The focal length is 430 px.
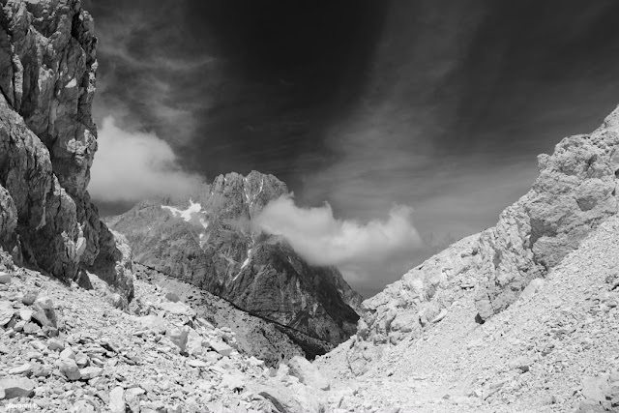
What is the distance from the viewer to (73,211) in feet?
97.4

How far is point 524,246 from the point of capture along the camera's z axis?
117 ft

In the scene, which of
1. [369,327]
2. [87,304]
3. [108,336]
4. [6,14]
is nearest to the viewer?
[108,336]

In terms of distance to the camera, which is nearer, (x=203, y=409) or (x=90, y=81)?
(x=203, y=409)

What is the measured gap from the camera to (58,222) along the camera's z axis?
28078 millimetres

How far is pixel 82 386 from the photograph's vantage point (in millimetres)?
12898

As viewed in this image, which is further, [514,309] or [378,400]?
[514,309]

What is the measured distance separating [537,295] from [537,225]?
6.50m

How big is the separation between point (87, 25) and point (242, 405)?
33.9 metres

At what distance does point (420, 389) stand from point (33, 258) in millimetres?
24547

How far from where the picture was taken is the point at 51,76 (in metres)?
30.0

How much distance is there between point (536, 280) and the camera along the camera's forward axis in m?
32.5

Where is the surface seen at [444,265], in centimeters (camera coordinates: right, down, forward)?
(1516, 663, 4819)

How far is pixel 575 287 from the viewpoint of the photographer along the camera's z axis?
26.6 m

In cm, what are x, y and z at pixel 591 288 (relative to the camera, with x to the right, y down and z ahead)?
(1614, 471, 2455)

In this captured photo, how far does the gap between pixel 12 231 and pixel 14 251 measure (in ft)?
3.38

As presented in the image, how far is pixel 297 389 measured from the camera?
2091cm

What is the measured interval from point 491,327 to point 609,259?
9515 mm

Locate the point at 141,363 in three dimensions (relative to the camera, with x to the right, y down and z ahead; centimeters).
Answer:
(-627, 585, 1602)

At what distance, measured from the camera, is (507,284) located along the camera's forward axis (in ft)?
115

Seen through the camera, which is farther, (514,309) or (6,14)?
(514,309)

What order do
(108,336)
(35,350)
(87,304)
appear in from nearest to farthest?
1. (35,350)
2. (108,336)
3. (87,304)

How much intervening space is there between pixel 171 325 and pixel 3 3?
23014 mm
